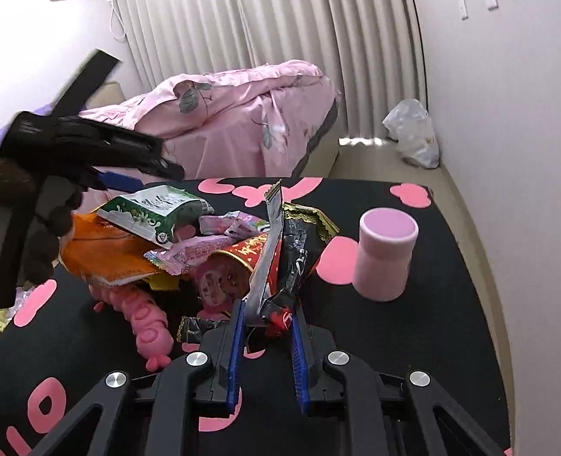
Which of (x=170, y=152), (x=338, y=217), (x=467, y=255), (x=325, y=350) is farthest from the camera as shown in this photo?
(x=467, y=255)

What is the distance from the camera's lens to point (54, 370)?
15.7 cm

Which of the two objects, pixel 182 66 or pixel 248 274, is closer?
pixel 248 274

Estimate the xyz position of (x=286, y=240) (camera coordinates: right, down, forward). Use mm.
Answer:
(3, 6, 126)

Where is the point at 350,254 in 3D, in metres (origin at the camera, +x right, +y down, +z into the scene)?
(0.074, 0.027, 0.273)

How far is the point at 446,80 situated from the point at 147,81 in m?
2.77

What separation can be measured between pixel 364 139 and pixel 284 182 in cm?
192.9

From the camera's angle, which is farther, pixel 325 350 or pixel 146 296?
pixel 146 296

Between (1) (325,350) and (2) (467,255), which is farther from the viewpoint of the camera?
(2) (467,255)

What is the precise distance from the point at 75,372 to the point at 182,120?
472 millimetres

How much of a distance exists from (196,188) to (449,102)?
1.46 meters

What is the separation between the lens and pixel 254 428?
136mm

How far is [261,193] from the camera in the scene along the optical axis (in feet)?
1.33

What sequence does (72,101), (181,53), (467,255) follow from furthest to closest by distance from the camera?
(181,53) → (467,255) → (72,101)

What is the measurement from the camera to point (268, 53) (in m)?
1.89

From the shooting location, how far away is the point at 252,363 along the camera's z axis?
17.9cm

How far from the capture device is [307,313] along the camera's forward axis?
0.21 m

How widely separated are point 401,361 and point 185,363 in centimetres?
16.3

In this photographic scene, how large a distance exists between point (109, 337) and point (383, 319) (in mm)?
246

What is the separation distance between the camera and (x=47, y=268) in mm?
145

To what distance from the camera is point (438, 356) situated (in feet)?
0.53

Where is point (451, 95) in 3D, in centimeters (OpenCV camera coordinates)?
(93.0, -72.2, 109.7)

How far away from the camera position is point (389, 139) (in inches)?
79.95
